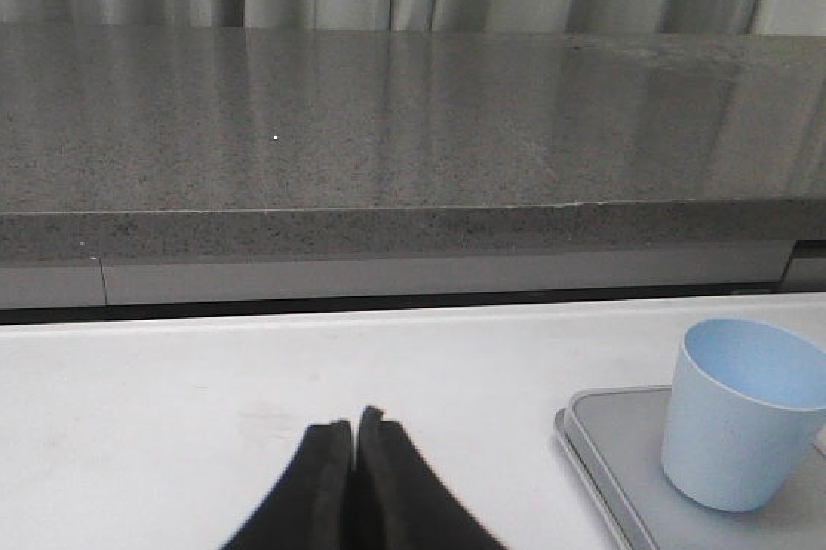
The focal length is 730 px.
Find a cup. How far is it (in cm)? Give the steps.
Position in the image: (758, 380)
Opposite edges: (731, 510), (762, 323)
Size in the image = √((762 - 731)² + (510 - 323)²) = 190 px
Physical size ≈ 9.9 cm
Depth = focal length × physical size / size in the image = 730 × 9.9 / 190 = 38.0 cm
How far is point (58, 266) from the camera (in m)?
0.552
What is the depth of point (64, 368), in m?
0.526
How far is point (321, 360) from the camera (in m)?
0.545
